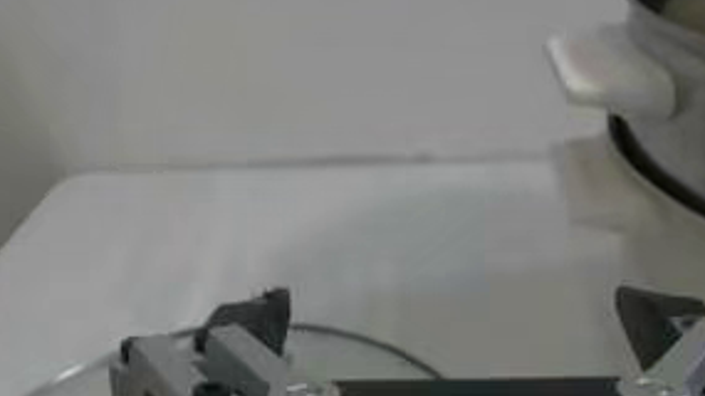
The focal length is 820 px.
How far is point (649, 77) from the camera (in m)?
0.35
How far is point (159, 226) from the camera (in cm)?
63.3
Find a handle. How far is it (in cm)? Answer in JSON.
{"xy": [612, 77], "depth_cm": 35.4}
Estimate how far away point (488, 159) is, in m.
0.72
